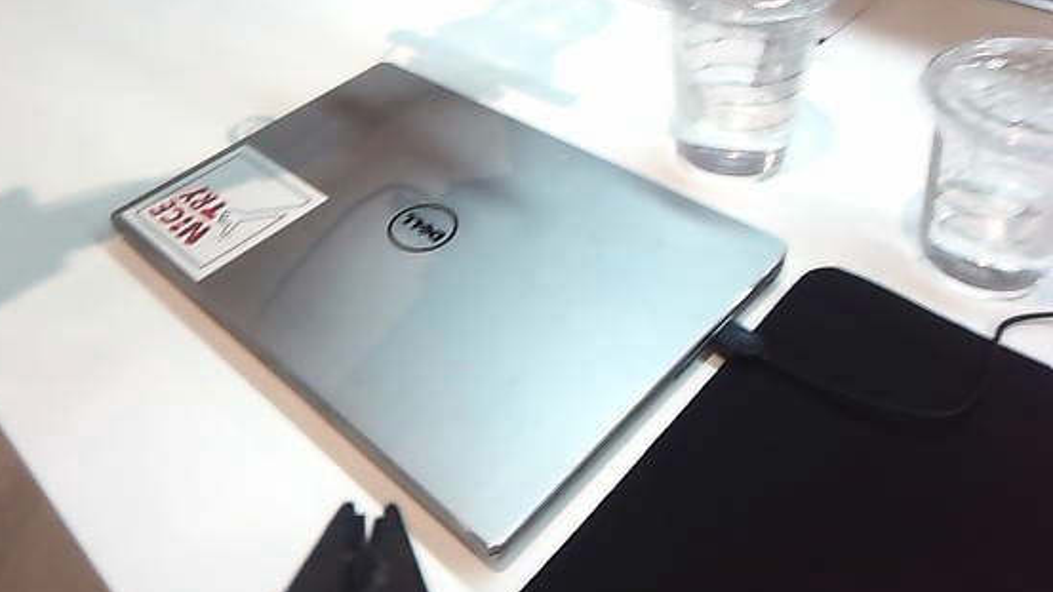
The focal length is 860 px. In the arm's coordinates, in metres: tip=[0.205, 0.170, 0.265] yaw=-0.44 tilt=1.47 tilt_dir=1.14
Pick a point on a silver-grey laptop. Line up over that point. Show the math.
Silver-grey laptop: at (463, 303)
Where the gripper would land: below the image
Gap right in the image: about -0.008 m
Gap up in the image: about 0.270 m
Image right, in the arm's axes = (cos(yaw), sin(yaw)) = (cos(-0.44), sin(-0.44)) = (0.905, -0.426)
Image up, in the arm's axes = (-sin(yaw), cos(yaw)) = (0.426, 0.905)
Move = gap right * image right + gap up * image up = -0.008 * (0.905, -0.426) + 0.270 * (0.426, 0.905) = (0.108, 0.248) m
New position = tip + move = (0.205, 0.170) + (0.108, 0.248) = (0.313, 0.418) m
Length of the move = sqrt(0.108^2 + 0.248^2) = 0.270 m
Lined up already (within 0.02 m)? 0.270 >= 0.02, so no
